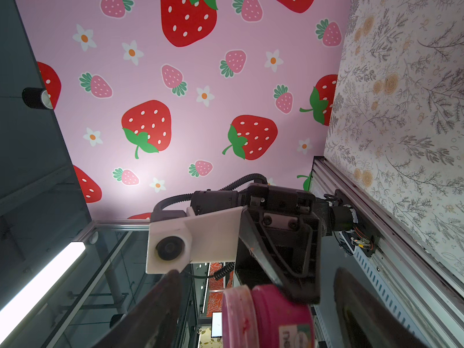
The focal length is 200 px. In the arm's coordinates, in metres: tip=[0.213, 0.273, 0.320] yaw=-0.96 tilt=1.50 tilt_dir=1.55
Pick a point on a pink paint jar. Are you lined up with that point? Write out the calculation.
Pink paint jar: pixel (264, 320)
Spot straight below the gripper: (262, 281)
Error right in the image ≈ 0.008 m
Error up in the image ≈ -0.013 m
Image right, in the arm's axes = (cos(yaw), sin(yaw)) = (cos(-0.96), sin(-0.96)) = (0.574, -0.819)
Image up, in the arm's axes = (-sin(yaw), cos(yaw)) = (0.819, 0.574)
Move = error right * image right + error up * image up = 0.008 * (0.574, -0.819) + (-0.013) * (0.819, 0.574) = (-0.006, -0.014) m
Goal = tip + move = (0.213, 0.273) + (-0.006, -0.014) = (0.207, 0.259) m
Distance to move = sqrt((-0.006)^2 + (-0.014)^2) = 0.015 m
Lined up (within 0.02 m)? 0.015 < 0.02, so yes
